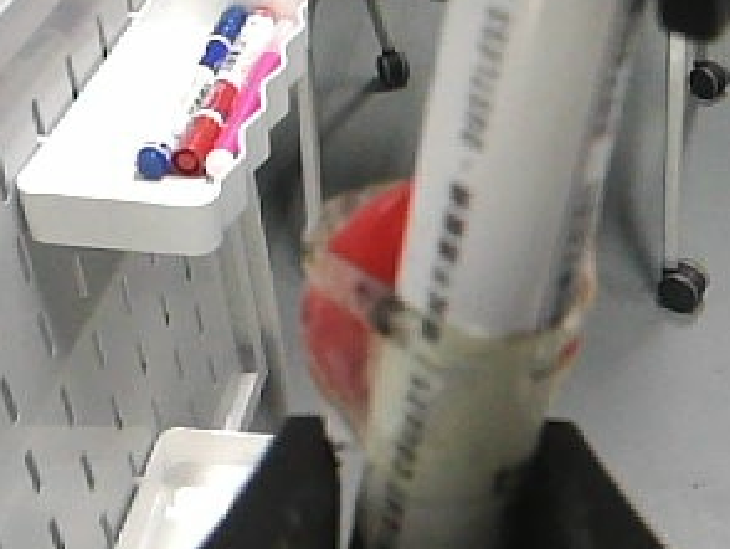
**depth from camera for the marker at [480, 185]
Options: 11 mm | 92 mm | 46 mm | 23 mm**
92 mm

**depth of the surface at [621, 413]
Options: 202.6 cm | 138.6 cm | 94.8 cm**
138.6 cm

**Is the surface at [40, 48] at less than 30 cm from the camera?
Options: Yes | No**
No

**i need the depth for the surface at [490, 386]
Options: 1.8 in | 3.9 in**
3.9 in

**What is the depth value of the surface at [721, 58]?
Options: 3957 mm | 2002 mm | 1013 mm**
2002 mm

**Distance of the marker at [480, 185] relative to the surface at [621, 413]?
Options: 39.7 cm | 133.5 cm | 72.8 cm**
133.5 cm

